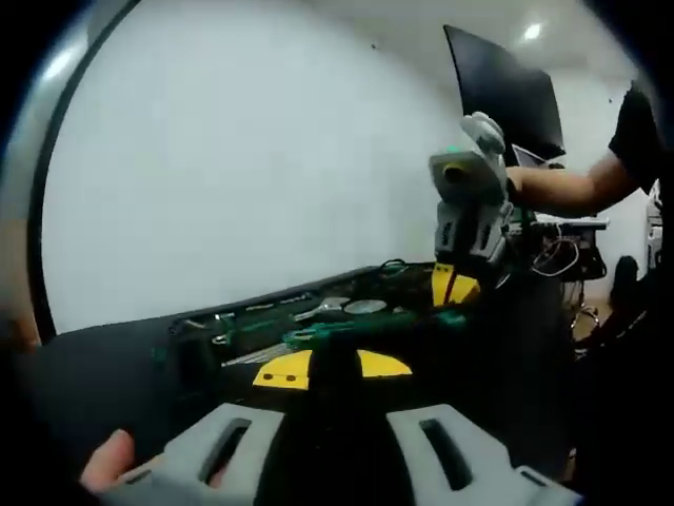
The camera is separated from point (237, 175) by 59.5 cm.
The range from the camera to point (174, 162) is 46.3 cm.
As far as I can tell, point (243, 230) is 60.9 cm from the camera.
From where the picture was taken, point (347, 298) is about 33.9 cm away.
The camera depth at point (342, 160) is 86.7 cm.
